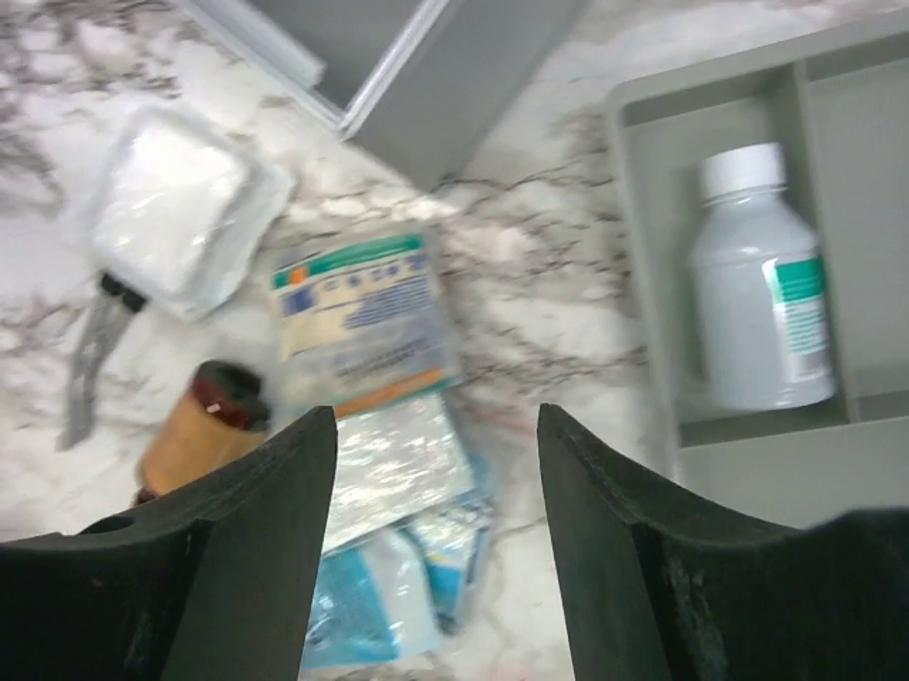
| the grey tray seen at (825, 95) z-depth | 23 cm. |
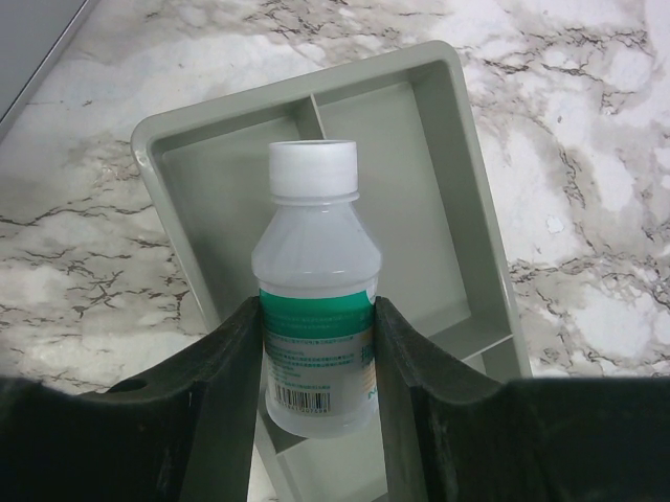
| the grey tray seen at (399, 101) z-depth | 21 cm. |
